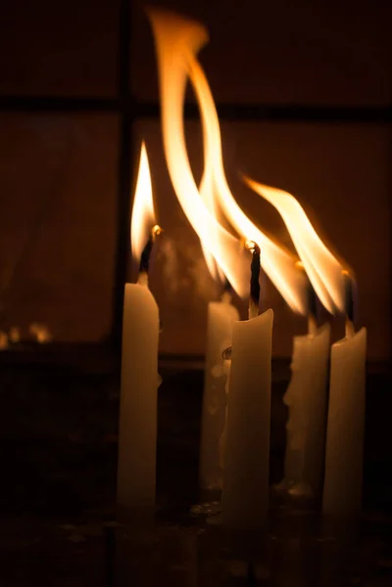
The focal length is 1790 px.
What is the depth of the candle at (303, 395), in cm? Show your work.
Edge pixels: (307, 276), (290, 496)
Real size ≈ 12.0 cm
Size in the image = √((307 - 290)² + (496 - 276)²) = 221 px
Distance from the camera = focal length × real size / size in the image = 1790 × 12.0 / 221 = 97.2 cm
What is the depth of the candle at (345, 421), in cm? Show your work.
Edge pixels: (351, 335), (341, 516)
Real size ≈ 9.3 cm
Size in the image = √((351 - 341)² + (516 - 335)²) = 181 px
Distance from the camera = focal length × real size / size in the image = 1790 × 9.3 / 181 = 92.0 cm
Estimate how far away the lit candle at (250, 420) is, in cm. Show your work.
Edge pixels: (250, 319), (244, 528)
Real size ≈ 10.2 cm
Size in the image = √((250 - 244)² + (528 - 319)²) = 209 px
Distance from the camera = focal length × real size / size in the image = 1790 × 10.2 / 209 = 87.4 cm
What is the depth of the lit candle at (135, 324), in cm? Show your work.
Edge pixels: (145, 146), (133, 509)
Real size ≈ 18.8 cm
Size in the image = √((145 - 133)² + (509 - 146)²) = 363 px
Distance from the camera = focal length × real size / size in the image = 1790 × 18.8 / 363 = 92.7 cm
